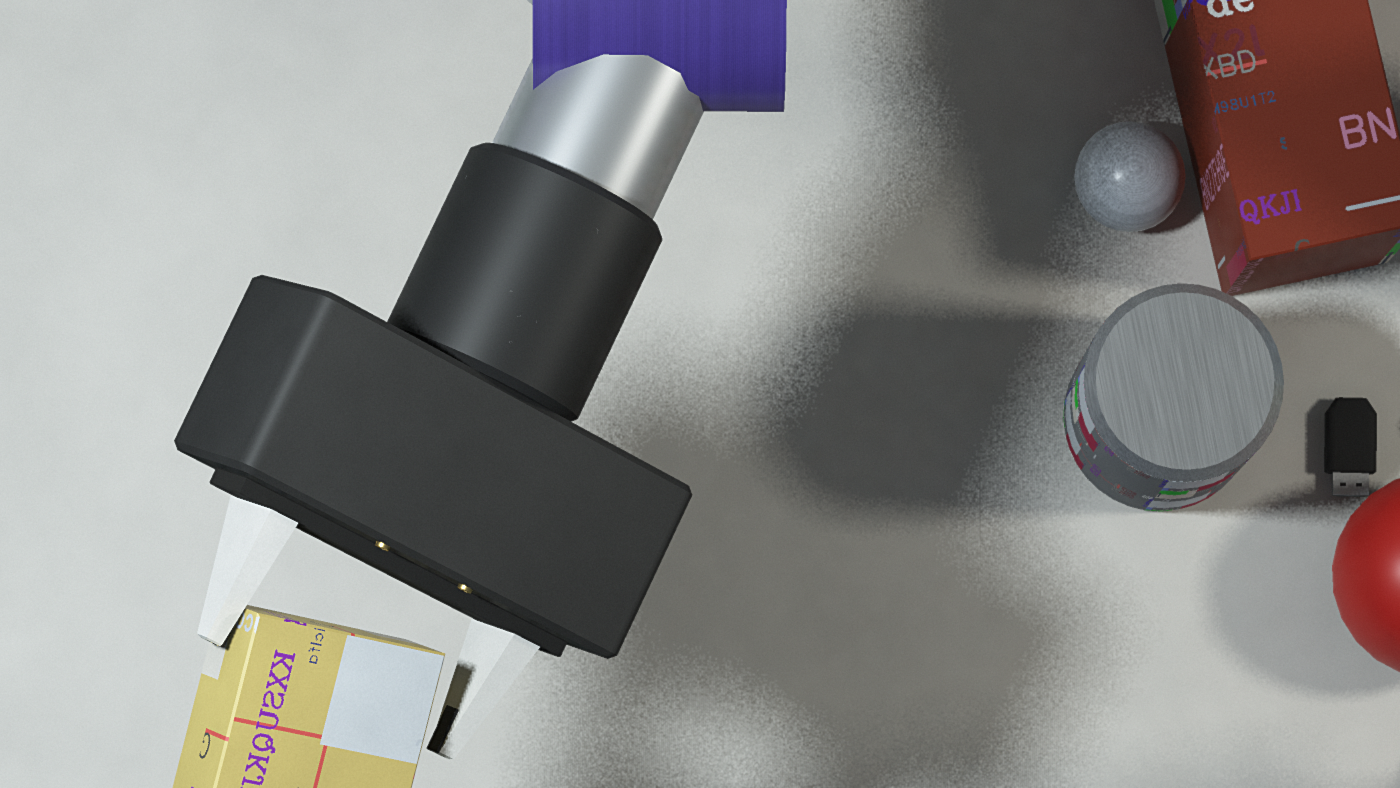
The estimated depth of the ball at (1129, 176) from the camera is 6.7 feet.
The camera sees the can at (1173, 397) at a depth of 6.5 feet.
